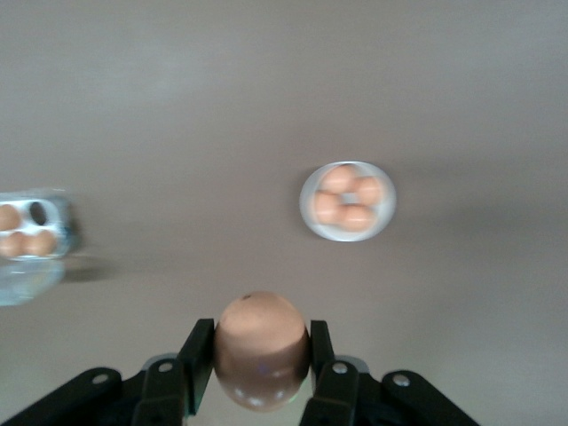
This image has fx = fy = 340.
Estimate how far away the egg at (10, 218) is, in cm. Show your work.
Physical size ≈ 3.6 cm
Edges: (10, 205), (10, 229)
Apparent size = 229 - 205 = 24 px
Distance = focal length · physical size / apparent size = 340 · 3.6 / 24 = 51.0 cm
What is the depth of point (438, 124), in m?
0.495
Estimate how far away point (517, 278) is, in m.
0.565
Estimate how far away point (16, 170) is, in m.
0.540
